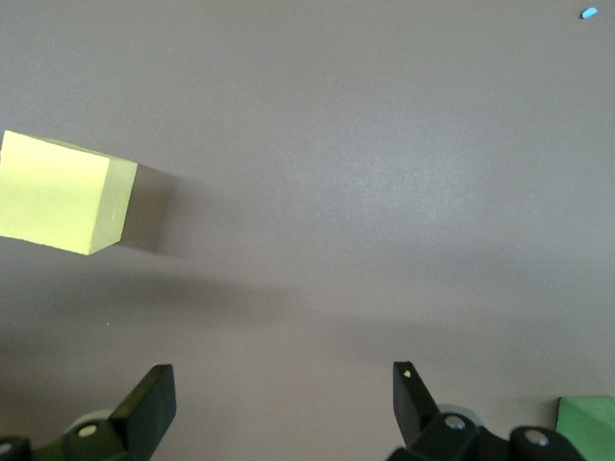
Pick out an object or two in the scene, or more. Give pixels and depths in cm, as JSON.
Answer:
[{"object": "loose yellow block", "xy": [63, 192], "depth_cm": 22.9}, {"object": "green cube", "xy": [586, 423], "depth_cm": 34.8}]

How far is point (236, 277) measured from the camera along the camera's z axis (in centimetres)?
30.8

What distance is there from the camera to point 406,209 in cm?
32.3

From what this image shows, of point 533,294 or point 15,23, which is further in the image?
point 533,294

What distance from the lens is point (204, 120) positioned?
289 mm

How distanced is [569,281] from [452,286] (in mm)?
124

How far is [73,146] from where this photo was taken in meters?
0.27

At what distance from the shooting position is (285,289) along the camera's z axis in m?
0.32

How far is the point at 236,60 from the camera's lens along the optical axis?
0.29 metres

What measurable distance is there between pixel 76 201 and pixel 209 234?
97mm

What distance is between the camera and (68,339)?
0.29 m

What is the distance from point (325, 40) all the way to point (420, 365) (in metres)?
0.29

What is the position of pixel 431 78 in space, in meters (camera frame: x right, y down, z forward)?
(0.103, -0.130, 0.313)

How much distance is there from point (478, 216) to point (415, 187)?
0.07m

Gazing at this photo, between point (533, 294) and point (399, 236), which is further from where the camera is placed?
point (533, 294)

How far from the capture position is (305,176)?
0.31 m

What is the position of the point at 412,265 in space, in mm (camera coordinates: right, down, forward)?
(91, 30, 331)
